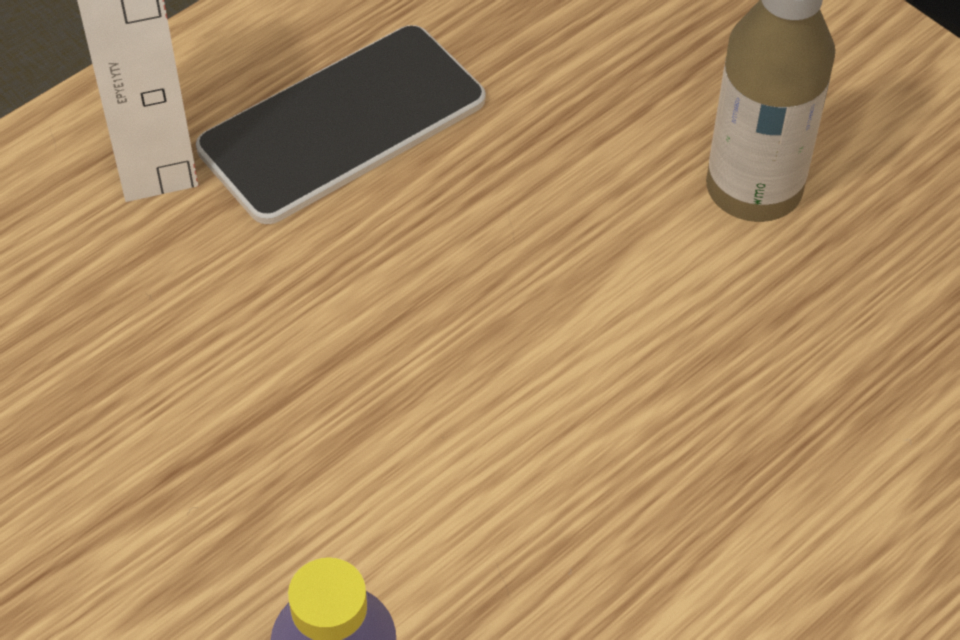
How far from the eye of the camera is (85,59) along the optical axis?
215.8 centimetres

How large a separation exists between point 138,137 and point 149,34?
0.241 ft

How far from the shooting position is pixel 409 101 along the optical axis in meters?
1.04

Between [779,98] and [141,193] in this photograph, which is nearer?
[779,98]

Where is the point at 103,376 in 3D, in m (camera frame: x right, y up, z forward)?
(-0.191, -0.029, 0.936)

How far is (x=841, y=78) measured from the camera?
3.474 ft

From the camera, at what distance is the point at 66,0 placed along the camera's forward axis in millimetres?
2214

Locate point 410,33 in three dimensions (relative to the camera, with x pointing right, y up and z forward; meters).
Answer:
(-0.040, 0.166, 1.067)

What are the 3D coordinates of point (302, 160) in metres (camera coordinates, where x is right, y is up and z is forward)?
(-0.097, 0.087, 1.010)

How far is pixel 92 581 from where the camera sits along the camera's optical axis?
0.87m

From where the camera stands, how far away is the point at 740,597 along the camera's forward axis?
866mm

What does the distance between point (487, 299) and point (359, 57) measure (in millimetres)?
181

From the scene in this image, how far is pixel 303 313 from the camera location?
0.96m

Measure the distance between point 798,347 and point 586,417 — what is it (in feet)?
0.39

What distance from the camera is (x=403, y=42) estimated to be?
106.2cm

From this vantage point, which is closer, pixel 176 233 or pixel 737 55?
pixel 737 55

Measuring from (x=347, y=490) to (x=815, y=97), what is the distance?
305 mm

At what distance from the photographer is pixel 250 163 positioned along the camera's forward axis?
1.01 meters

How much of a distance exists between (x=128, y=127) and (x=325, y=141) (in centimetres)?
11.5

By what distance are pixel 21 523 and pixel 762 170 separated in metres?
0.41
